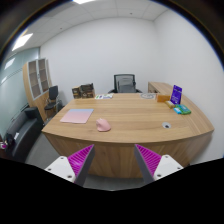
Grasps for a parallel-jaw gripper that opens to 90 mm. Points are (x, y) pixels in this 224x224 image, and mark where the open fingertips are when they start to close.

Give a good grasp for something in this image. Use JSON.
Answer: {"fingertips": [[95, 126], [109, 124]]}

